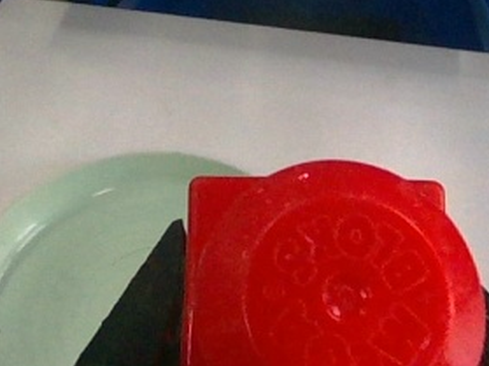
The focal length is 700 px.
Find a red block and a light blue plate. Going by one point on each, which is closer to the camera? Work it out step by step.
Red block: at (335, 319), depth ≈ 6.9 cm
Light blue plate: at (48, 274), depth ≈ 36.6 cm
Comparison: 6.9 < 36.6
Closer: red block
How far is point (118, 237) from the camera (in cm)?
38.4
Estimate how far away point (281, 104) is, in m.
0.48
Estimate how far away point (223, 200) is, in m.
0.08
